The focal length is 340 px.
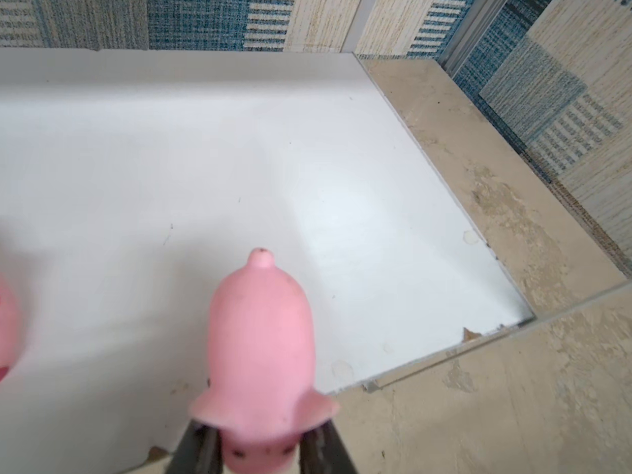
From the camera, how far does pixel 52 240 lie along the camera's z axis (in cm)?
11.6

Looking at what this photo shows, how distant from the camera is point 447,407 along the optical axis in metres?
0.33

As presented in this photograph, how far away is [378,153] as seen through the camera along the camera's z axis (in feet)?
0.68

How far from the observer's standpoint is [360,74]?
0.805ft

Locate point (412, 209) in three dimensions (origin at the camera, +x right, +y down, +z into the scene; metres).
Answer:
(0.049, -0.015, 0.190)

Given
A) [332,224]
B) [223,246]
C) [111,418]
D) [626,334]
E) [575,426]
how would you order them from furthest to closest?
[626,334], [575,426], [332,224], [223,246], [111,418]

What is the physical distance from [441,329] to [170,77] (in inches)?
7.20

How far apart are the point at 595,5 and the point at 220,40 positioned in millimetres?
527

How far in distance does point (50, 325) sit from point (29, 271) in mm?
22

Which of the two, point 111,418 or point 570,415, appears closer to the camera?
point 111,418

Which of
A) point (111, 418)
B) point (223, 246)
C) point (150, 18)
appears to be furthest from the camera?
point (150, 18)

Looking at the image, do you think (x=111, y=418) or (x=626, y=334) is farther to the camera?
(x=626, y=334)

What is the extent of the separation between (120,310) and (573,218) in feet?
1.97

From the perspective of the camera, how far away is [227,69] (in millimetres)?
201

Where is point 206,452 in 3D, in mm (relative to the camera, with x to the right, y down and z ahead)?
(-23, 41, 71)

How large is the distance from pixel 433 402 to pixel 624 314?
29.8cm

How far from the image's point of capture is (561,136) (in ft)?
1.93

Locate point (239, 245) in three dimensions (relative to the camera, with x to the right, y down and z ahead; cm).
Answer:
(-3.4, 0.3, 14.3)

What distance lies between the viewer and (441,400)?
0.33 m

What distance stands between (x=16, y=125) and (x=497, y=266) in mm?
239

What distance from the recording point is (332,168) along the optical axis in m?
0.19

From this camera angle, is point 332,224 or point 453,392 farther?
point 453,392

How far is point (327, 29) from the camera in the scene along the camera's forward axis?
54.9cm
